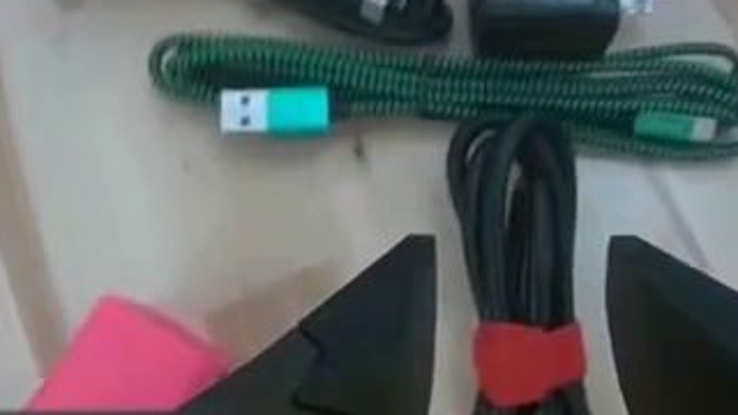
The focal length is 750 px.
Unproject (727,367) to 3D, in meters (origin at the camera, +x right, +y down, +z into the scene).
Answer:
(0.033, 0.015, 0.068)

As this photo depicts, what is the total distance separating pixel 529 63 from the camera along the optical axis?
210mm

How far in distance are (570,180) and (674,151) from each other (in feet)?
0.128

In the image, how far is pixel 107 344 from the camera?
179 millimetres

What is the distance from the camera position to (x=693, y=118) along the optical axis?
20.4 cm

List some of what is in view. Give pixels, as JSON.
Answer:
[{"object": "red tie", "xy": [529, 367]}, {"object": "green braided cable", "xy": [450, 95]}]

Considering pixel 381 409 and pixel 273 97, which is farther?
pixel 273 97

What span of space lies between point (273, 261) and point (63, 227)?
0.059 m

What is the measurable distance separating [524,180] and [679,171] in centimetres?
5.4

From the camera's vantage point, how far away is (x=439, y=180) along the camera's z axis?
216mm

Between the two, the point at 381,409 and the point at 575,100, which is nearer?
the point at 381,409

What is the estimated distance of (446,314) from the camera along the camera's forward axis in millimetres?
209

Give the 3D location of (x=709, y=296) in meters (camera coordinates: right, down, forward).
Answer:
(0.038, 0.010, 0.082)

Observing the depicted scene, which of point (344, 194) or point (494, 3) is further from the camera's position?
point (344, 194)

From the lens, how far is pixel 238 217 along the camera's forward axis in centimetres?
21.7

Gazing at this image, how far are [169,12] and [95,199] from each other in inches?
2.34

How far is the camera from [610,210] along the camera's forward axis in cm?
21.2

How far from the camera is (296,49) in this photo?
0.211 m
